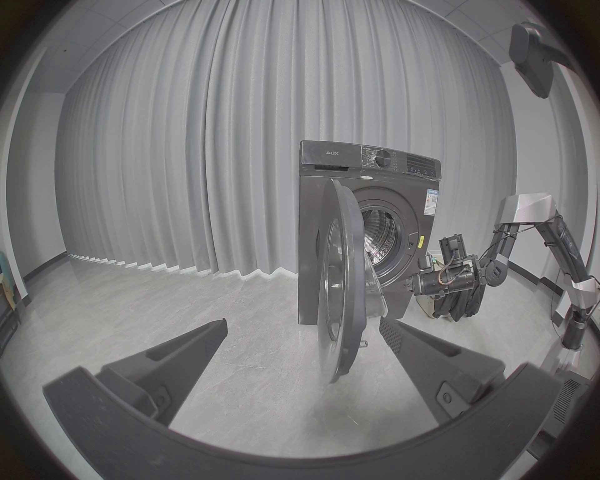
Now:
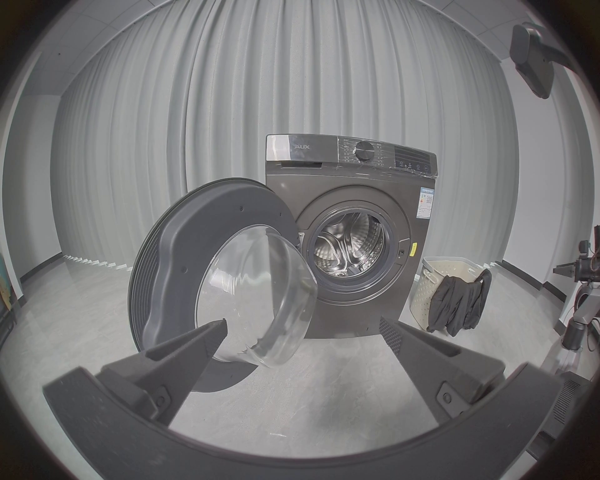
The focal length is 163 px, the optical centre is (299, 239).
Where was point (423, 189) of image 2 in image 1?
[429, 191]
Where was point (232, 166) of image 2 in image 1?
[251, 166]
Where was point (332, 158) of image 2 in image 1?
[356, 164]
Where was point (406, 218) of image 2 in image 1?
[415, 214]
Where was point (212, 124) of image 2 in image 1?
[232, 125]
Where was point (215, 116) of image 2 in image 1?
[235, 118]
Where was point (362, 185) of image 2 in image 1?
[380, 186]
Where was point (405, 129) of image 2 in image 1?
[410, 134]
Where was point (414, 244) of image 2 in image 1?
[422, 237]
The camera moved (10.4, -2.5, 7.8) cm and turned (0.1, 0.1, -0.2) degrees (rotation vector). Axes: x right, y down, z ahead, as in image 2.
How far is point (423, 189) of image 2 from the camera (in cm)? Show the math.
Match in image 1: (429, 191)
Lens distortion: too large to triangulate
Estimated depth: about 46.6 cm
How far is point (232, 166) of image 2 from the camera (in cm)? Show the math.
Match in image 1: (251, 166)
Lens distortion: too large to triangulate
Estimated depth: about 94.5 cm
